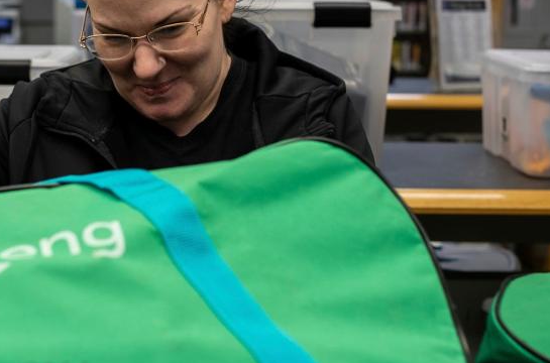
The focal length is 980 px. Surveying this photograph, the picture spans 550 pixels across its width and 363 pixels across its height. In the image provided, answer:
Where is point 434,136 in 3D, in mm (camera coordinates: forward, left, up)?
(3885, -607, 175)

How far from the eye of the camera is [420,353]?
653 millimetres

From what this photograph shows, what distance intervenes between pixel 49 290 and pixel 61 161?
651mm

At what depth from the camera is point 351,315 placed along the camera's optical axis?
656mm

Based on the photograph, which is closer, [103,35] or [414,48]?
[103,35]

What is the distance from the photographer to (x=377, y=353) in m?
0.63

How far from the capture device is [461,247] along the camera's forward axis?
275cm

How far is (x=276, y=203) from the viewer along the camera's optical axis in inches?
27.6

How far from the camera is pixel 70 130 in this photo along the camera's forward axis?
1.23 m

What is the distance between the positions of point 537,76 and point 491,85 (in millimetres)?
262

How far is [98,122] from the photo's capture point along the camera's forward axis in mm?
1253

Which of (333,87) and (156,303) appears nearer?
(156,303)

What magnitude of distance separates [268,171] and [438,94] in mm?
2701

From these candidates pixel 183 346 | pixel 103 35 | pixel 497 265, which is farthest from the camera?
pixel 497 265

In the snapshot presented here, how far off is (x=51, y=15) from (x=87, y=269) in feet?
29.7

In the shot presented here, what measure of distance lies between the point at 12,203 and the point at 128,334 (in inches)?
7.1

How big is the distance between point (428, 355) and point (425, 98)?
230cm

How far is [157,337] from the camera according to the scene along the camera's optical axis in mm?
581

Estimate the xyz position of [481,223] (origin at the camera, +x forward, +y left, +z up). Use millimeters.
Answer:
(1843, -370, -74)

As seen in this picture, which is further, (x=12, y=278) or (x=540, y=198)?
(x=540, y=198)

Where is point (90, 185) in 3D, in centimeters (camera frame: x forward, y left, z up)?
(72, 14, 0)

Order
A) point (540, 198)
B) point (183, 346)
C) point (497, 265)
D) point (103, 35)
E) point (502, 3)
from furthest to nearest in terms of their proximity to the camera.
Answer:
point (502, 3) → point (497, 265) → point (540, 198) → point (103, 35) → point (183, 346)

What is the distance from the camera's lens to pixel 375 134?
80.3 inches
